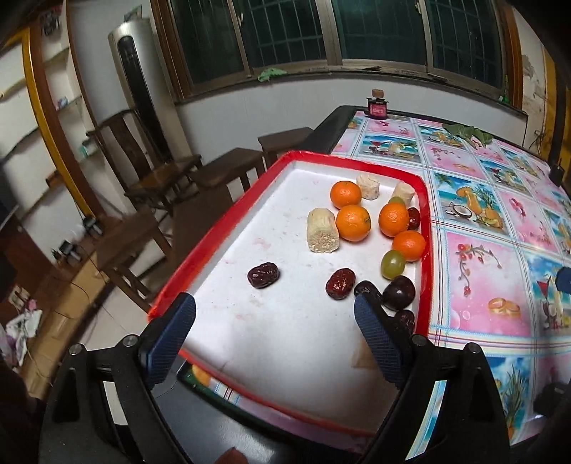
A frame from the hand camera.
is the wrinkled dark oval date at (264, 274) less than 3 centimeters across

Yes

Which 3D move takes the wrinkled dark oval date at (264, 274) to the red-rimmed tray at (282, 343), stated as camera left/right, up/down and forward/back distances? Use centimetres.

Right by 1.5 centimeters; down by 5.0 centimeters; back by 3.2 centimeters

